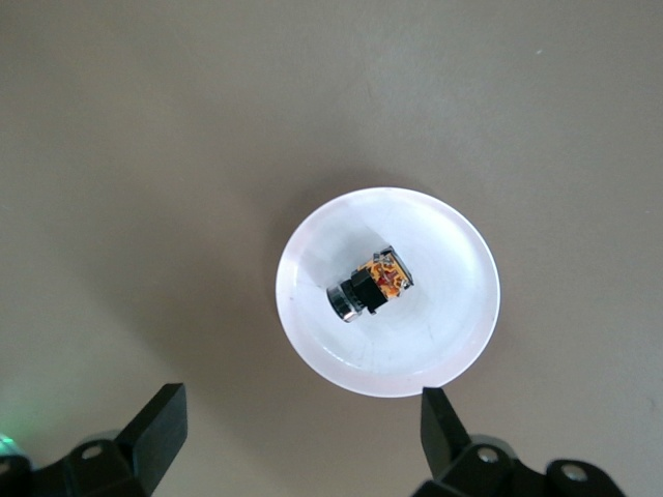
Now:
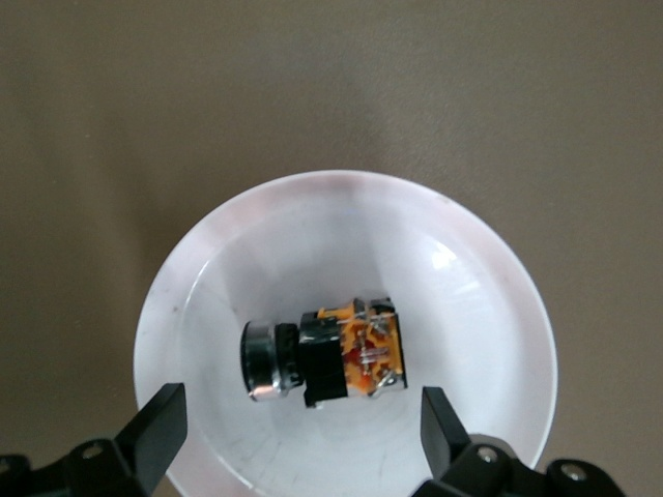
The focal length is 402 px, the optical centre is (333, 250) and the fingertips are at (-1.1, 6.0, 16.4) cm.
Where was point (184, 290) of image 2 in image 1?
[291, 287]
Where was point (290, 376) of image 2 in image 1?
[357, 303]
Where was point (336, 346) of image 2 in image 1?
[371, 280]
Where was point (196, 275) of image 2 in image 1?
[293, 278]
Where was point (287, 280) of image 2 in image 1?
[337, 259]
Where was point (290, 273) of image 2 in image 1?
[337, 255]
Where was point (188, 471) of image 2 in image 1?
[340, 377]
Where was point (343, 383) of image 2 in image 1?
[382, 295]
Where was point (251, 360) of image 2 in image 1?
[337, 305]
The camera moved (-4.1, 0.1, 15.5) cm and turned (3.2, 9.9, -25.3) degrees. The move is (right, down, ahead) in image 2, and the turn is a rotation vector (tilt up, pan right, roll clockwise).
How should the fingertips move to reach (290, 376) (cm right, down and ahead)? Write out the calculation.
Same point in image 1: (357, 303)
Lens distortion: small
With the camera's turn undone = (357, 303) rotated by (-3.2, -9.9, 25.3) degrees = (259, 316)
Disparity in y = 316 - 376 = -60 px
Pixels from centre = 316 - 250 = 66 px
Depth = (focal length · move down - pixels from centre · move ahead) / disparity = (402 · 0.1 - 66 · 15.5) / (-60) = (40.2 - 1023) / (-60) = -982.8 / (-60) = 16.4 cm
Right of the camera = (x - centre x) · depth / focal length = (290 - 333) · 16.4 / 402 = -1.8 cm
Down from the camera = (y - centre y) · depth / focal length = (376 - 250) · 16.4 / 402 = 5.1 cm
From the fingertips = (right, down, depth) - fingertips = (-1.8, 5.1, 16.4) - (-1.1, 6.0, 16.4) = (-0.7, -0.9, 0.0) cm
If I closed now, would that point be between the fingertips? yes
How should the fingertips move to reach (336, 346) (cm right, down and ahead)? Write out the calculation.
Same point in image 1: (371, 280)
Lens distortion: small
With the camera's turn undone = (371, 280) rotated by (-3.2, -9.9, 25.3) degrees = (282, 300)
Disparity in x = 282 - 336 = -54 px
Pixels from centre = 282 - 333 = -51 px
Depth = (focal length · move right - pixels from centre · move ahead) / disparity = (402 · (-4.1) - (-51) · 15.5) / (-54) = (-1648.2 - (-790.5)) / (-54) = -857.7 / (-54) = 15.9 cm
Right of the camera = (x - centre x) · depth / focal length = (336 - 333) · 15.9 / 402 = 0.1 cm
Down from the camera = (y - centre y) · depth / focal length = (346 - 250) · 15.9 / 402 = 3.8 cm
From the fingertips = (right, down, depth) - fingertips = (0.1, 3.8, 15.9) - (-1.1, 6.0, 16.4) = (1.2, -2.2, -0.5) cm
If I closed now, would that point be between the fingertips? no
